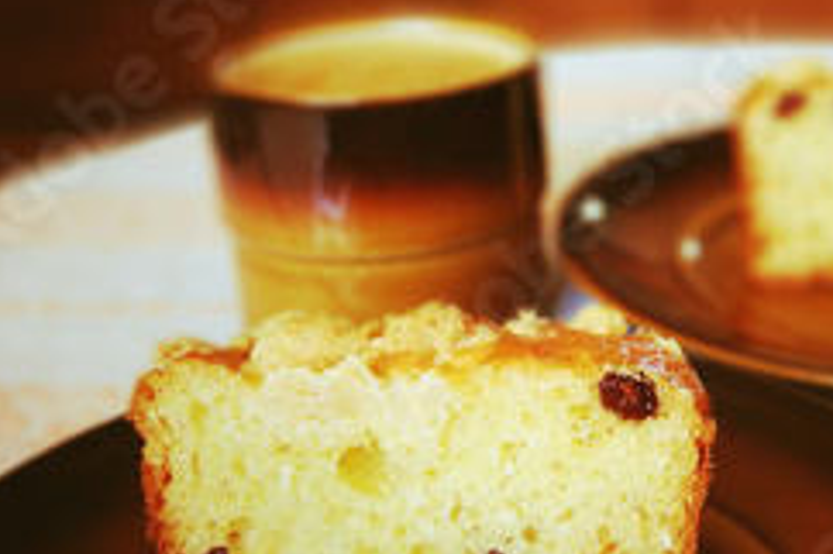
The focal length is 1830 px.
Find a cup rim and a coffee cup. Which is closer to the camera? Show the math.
Cup rim: at (380, 32), depth ≈ 50.3 cm
Coffee cup: at (383, 166), depth ≈ 42.5 cm
Comparison: 42.5 < 50.3
Answer: coffee cup
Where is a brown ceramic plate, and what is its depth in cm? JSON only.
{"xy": [748, 325], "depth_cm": 44.8}
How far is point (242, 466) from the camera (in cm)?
36.0
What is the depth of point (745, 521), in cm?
37.3
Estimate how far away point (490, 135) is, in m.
0.43
